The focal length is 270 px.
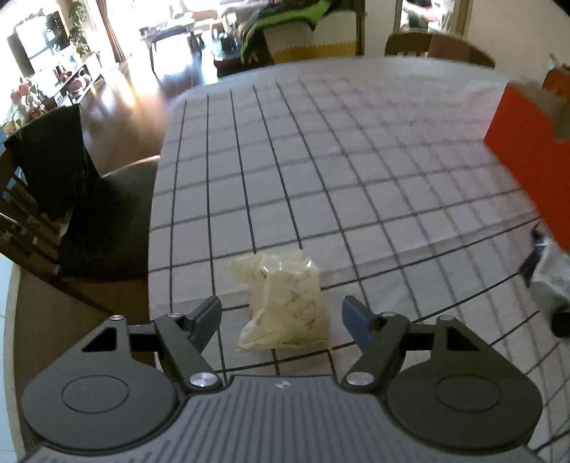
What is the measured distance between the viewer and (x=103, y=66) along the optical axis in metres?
2.741

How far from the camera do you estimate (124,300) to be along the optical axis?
3.288ft

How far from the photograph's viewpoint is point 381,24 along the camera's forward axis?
1.524m

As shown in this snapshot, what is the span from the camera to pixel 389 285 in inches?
7.92

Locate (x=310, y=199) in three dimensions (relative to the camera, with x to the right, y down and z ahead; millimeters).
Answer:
(27, -36, 252)

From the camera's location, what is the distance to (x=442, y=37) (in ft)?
1.759

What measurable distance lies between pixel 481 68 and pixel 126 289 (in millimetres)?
1525

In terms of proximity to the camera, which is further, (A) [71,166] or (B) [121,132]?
(B) [121,132]

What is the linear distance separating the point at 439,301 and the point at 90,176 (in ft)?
3.410

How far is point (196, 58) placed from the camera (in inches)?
101.57

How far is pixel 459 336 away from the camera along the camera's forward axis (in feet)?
0.239

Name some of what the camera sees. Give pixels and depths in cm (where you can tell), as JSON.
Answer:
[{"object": "checked tablecloth", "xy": [321, 160], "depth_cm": 27.9}, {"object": "white packet", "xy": [549, 271]}, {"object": "orange box", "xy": [531, 160]}]

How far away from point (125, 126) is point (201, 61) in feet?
4.209

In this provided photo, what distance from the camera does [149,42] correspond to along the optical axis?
2.139 m

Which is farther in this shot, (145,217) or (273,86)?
(145,217)

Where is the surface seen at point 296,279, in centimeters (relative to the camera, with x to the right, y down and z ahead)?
(0.8, 2.2, 14.3)

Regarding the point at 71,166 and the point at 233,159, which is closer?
the point at 233,159

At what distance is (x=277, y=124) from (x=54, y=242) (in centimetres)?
81.9
